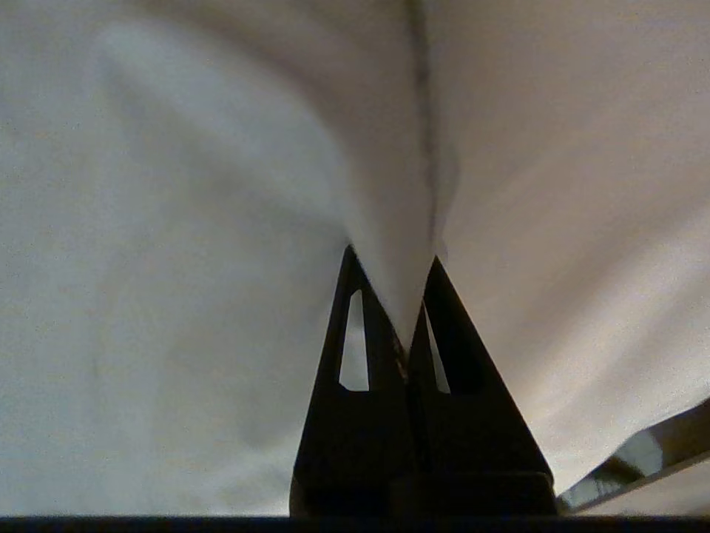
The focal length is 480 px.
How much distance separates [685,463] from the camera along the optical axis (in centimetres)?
34.2

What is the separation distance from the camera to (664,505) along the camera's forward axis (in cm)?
34.4

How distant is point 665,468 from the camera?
348 millimetres

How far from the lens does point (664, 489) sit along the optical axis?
0.345 metres
